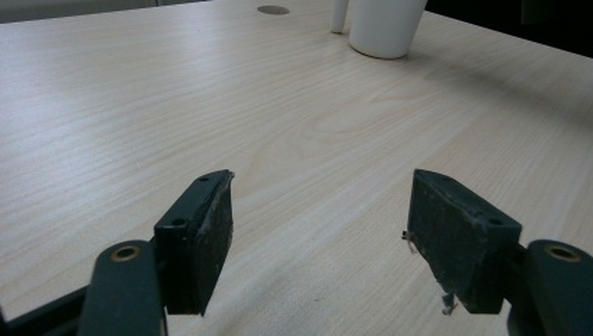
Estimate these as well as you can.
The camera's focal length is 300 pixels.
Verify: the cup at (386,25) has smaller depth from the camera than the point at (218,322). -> no
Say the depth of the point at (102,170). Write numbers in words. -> seventeen centimetres
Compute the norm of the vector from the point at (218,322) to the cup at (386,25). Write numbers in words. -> thirty-one centimetres
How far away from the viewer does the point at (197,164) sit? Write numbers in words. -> eighteen centimetres
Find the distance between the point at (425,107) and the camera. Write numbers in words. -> twenty-six centimetres
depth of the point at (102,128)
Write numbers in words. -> twenty centimetres
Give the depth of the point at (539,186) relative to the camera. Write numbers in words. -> twenty centimetres
